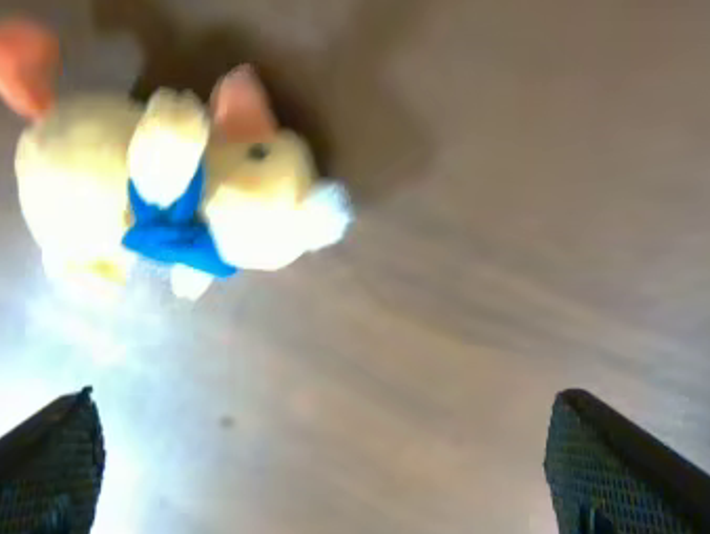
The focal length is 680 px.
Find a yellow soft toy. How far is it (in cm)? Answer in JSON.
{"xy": [171, 183], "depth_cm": 21.7}
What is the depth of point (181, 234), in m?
0.234
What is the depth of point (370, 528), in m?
0.316
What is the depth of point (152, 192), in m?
0.223
